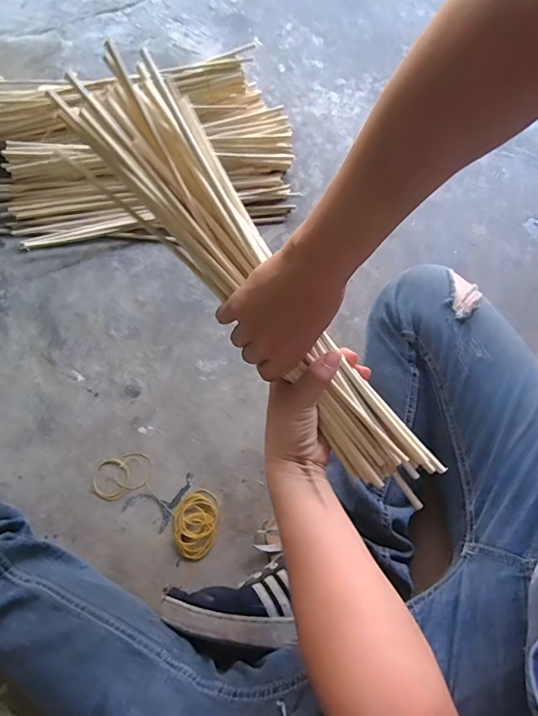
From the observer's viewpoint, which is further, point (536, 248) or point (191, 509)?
point (536, 248)

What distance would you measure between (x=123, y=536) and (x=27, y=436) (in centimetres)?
19.0

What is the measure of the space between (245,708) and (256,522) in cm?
22.0

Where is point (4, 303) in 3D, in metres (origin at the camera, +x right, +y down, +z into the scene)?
(-0.403, -0.082, 0.679)

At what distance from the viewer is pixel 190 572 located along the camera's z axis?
1.783ft

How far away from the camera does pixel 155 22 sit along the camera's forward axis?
0.970m

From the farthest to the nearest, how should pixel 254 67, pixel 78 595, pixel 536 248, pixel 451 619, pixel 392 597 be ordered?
1. pixel 254 67
2. pixel 536 248
3. pixel 78 595
4. pixel 451 619
5. pixel 392 597

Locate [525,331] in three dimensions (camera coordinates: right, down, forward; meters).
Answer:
(0.407, -0.042, 0.708)

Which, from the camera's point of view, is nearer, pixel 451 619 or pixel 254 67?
pixel 451 619

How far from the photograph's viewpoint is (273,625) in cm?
45.1

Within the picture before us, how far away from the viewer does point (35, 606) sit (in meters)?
0.443

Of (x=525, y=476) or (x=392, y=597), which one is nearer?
(x=392, y=597)

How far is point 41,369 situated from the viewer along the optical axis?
25.31 inches

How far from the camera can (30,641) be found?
42.8 cm

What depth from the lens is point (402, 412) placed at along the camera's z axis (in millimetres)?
522

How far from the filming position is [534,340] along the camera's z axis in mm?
702

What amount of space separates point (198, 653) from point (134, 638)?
64 mm

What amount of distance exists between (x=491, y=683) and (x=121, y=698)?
1.037ft

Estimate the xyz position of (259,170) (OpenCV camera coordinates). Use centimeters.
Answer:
(-1.7, -32.7, 77.7)

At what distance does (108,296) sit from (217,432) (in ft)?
0.913

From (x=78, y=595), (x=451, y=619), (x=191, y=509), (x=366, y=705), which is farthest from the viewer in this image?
(x=191, y=509)

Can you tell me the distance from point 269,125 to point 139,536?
2.209 ft

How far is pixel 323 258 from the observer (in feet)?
1.139
